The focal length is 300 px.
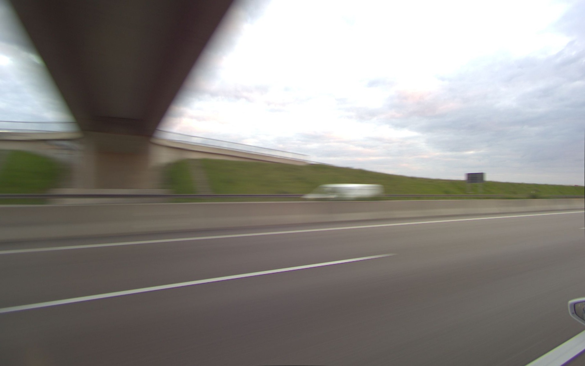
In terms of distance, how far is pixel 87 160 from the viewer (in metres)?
27.0

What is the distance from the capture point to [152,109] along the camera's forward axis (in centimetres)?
1573

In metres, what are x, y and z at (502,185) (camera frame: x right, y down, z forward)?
(46.08, 0.03, 66.39)

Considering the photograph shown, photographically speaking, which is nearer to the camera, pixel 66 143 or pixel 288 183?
pixel 66 143

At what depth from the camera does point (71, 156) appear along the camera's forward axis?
29.6 m

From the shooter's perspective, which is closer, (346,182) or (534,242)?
(534,242)

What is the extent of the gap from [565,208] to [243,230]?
26331mm

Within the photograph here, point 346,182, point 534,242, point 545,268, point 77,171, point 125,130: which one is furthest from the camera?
point 346,182

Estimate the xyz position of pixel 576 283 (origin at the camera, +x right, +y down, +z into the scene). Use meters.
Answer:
(4.58, 1.53, 4.87)

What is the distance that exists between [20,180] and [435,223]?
31.2 metres

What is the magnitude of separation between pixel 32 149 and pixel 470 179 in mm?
64959

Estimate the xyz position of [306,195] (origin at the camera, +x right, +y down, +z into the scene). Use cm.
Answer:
(124, 103, 3255)

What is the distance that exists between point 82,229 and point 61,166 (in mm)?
26279

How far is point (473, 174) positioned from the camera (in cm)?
5647

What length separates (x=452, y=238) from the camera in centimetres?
891

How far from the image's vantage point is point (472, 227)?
11229mm

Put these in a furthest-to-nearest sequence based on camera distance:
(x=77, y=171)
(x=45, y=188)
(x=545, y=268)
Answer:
1. (x=77, y=171)
2. (x=45, y=188)
3. (x=545, y=268)

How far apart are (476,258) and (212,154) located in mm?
35621

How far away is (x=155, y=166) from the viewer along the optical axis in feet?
97.5

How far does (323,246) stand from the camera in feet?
24.2

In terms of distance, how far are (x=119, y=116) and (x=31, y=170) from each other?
11.9 m

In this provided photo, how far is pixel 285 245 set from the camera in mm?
7435

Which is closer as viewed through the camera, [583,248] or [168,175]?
[583,248]
